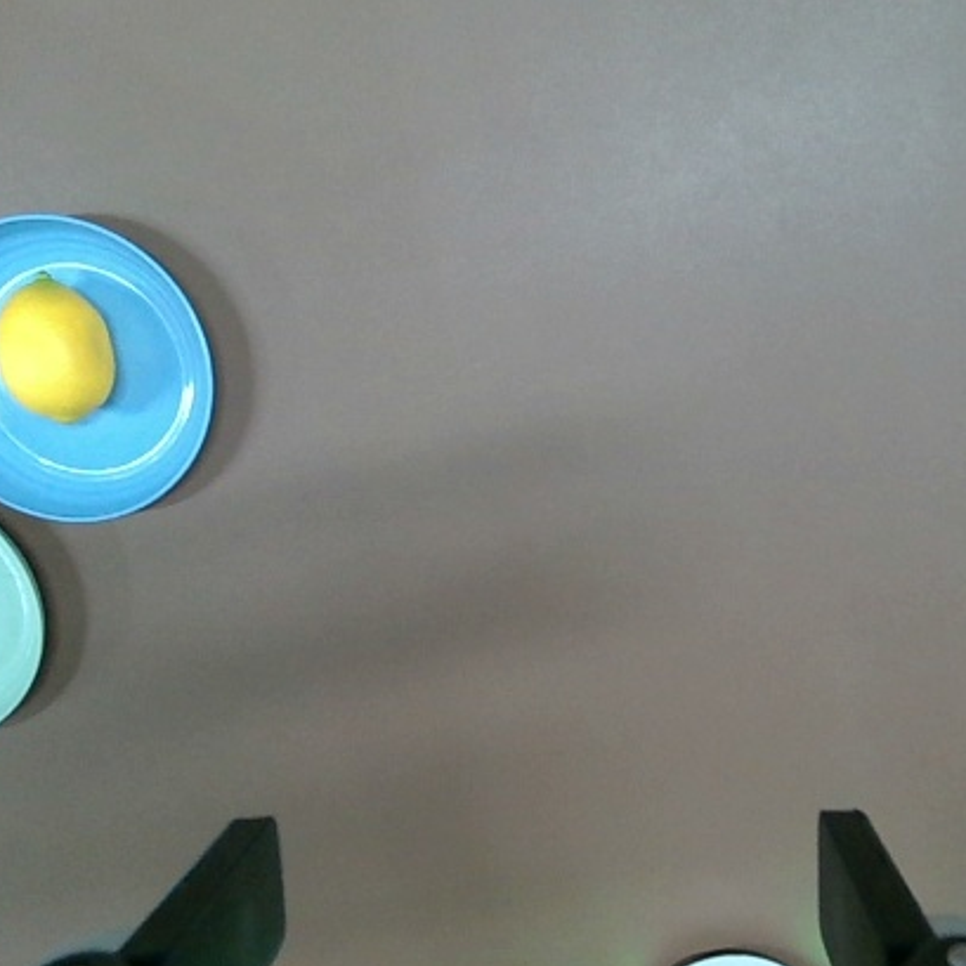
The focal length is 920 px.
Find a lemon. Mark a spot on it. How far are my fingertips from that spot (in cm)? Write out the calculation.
Where the fingertips would meet: at (552, 825), depth ≈ 16.4 cm
Lemon: at (53, 348), depth ≈ 54.7 cm
Forward = object depth − fingertip depth = 54.7 − 16.4 = 38.3 cm
Right of the fingertips ≈ -32.7 cm
Down from the fingertips ≈ -14.7 cm
Distance = √(forward² + right² + down²) = √(38.3² + (-32.7)² + (-14.7)²) = 52.5 cm
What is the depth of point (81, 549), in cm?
64.0
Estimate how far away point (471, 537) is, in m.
0.635
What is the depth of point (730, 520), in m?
0.631
